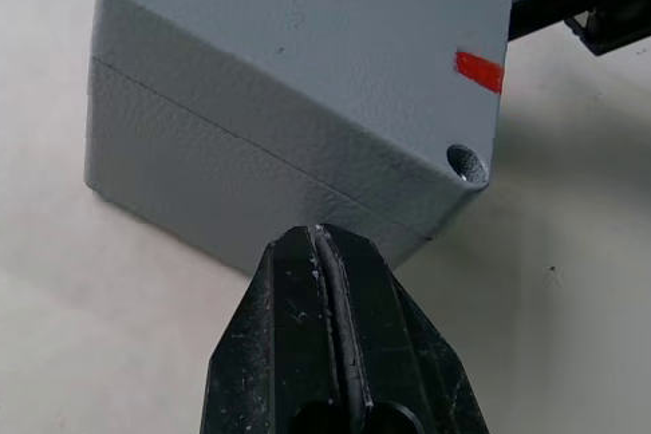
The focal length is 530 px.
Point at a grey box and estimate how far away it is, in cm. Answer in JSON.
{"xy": [280, 85], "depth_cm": 8.3}
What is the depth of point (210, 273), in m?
0.124
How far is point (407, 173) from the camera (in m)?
0.085
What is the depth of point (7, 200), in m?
0.118
